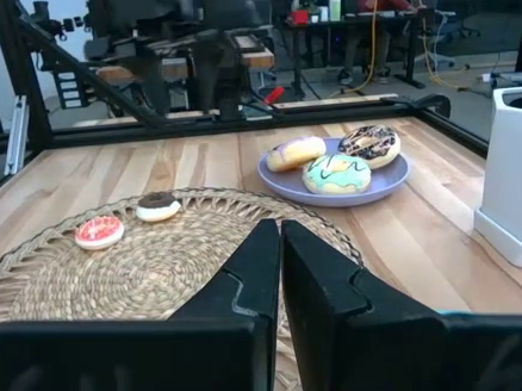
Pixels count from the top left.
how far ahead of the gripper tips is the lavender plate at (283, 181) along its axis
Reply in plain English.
The remaining forward travel before the fingers are even with the lavender plate at (283, 181) is 15 in.
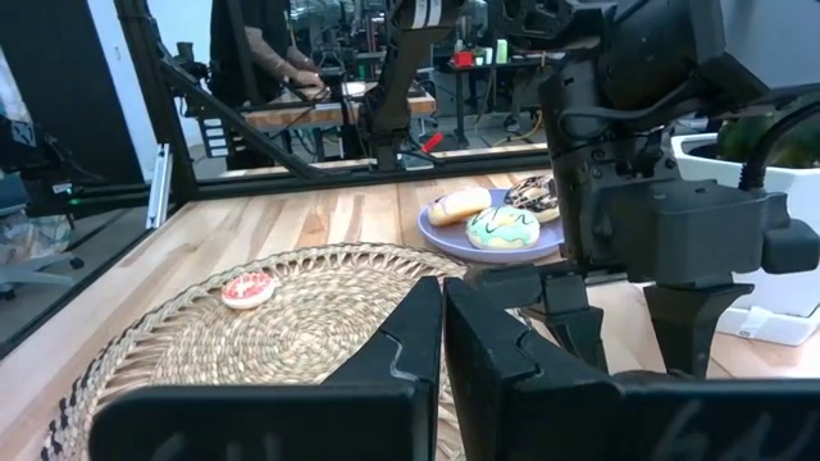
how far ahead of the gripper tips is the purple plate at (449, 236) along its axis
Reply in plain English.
The remaining forward travel before the fingers are even with the purple plate at (449, 236) is 15 in.
